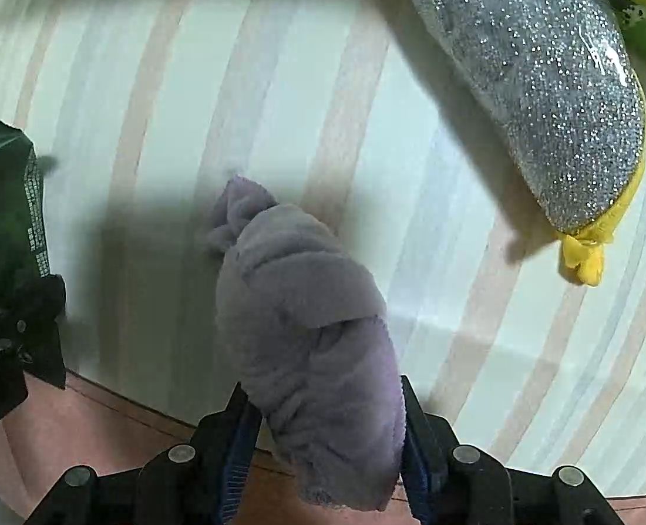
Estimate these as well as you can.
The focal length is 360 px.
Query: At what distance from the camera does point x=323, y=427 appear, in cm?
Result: 8.3 cm
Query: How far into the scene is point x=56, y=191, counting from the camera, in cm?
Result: 11.0 cm
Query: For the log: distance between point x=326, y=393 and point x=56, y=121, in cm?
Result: 13.8 cm
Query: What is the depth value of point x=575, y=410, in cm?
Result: 10.6 cm
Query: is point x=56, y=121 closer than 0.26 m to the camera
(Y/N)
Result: Y
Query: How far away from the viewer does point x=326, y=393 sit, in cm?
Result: 8.1 cm
